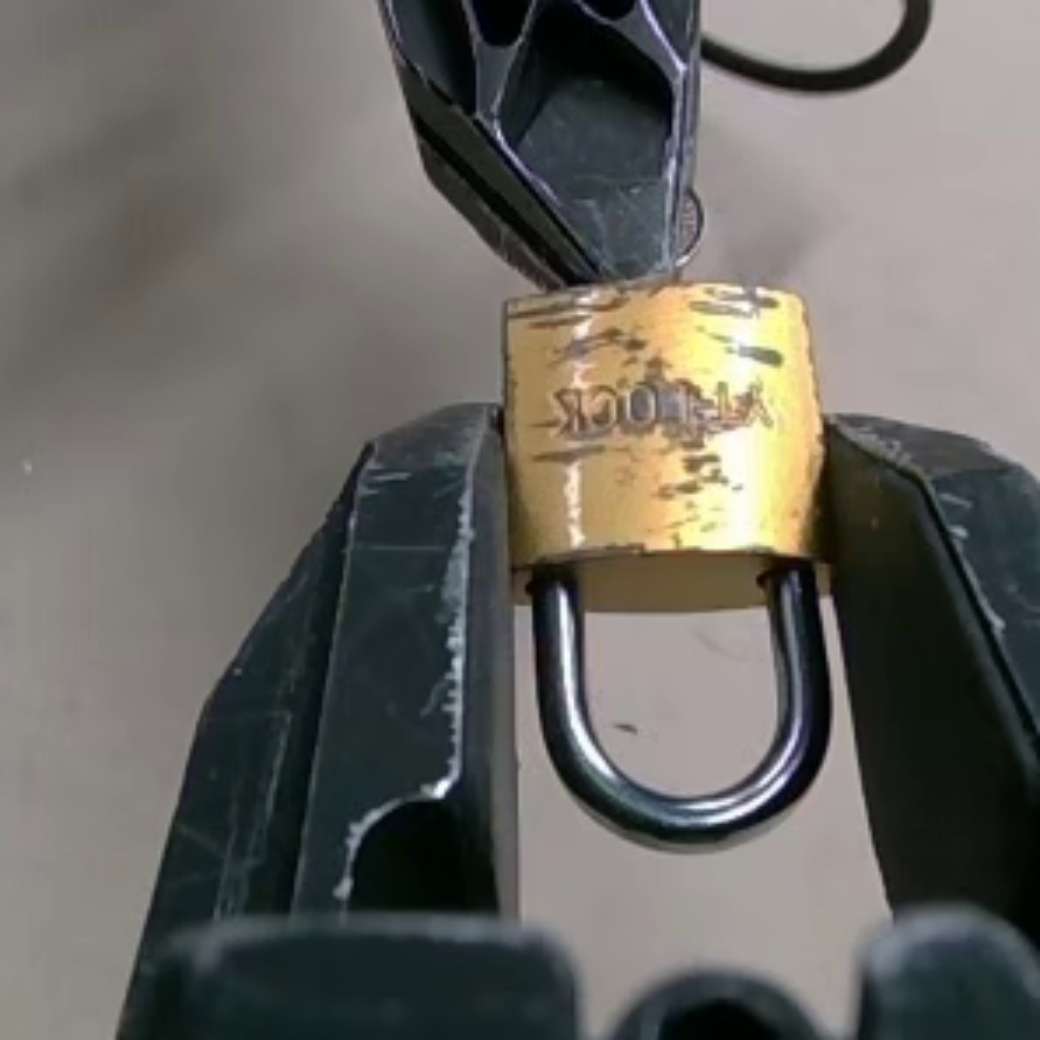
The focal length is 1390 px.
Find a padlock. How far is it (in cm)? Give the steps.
Position in the image: (663, 414)
Endpoints: (659, 284), (674, 844)
Size in the image = √((674 − 659)² + (844 − 284)²) = 560 px
Real size ≈ 4.1 cm
Depth = focal length × real size ÷ size in the image = 1390 × 4.1 ÷ 560 = 10.2 cm
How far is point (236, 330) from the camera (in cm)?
22.3
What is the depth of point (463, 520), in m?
0.086
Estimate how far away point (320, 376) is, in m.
0.226
